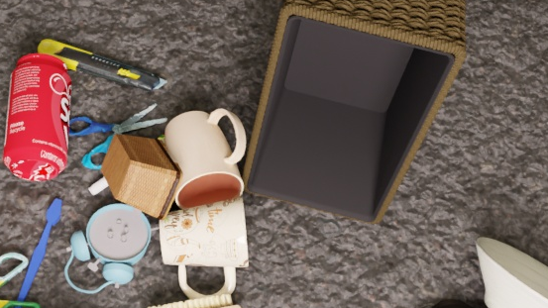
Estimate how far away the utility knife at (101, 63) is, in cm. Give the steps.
Opposite edges: (37, 46), (161, 87)
Physical size parallel to the image plane ≈ 16.7 cm
Size in the image = sqrt((161 - 37)^2 + (87 - 46)^2) = 131 px
Focal length ≈ 910 px
Depth = focal length * physical size / size in the image = 910 * 16.7 / 131 = 116.0 cm
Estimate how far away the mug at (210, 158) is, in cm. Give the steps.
Opposite edges: (198, 110), (198, 206)
Physical size parallel to the image plane ≈ 11.4 cm
Size in the image = 206 - 110 = 96 px
Depth = focal length * physical size / size in the image = 910 * 11.4 / 96 = 108.1 cm
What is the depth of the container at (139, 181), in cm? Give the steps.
Opposite edges: (104, 156), (176, 187)
Physical size parallel to the image plane ≈ 9.0 cm
Size in the image = sqrt((176 - 104)^2 + (187 - 156)^2) = 78 px
Depth = focal length * physical size / size in the image = 910 * 9.0 / 78 = 105.0 cm
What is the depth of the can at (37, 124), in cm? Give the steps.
Opposite edges: (40, 53), (32, 181)
Physical size parallel to the image plane ≈ 15.5 cm
Size in the image = sqrt((40 - 32)^2 + (181 - 53)^2) = 128 px
Depth = focal length * physical size / size in the image = 910 * 15.5 / 128 = 110.2 cm
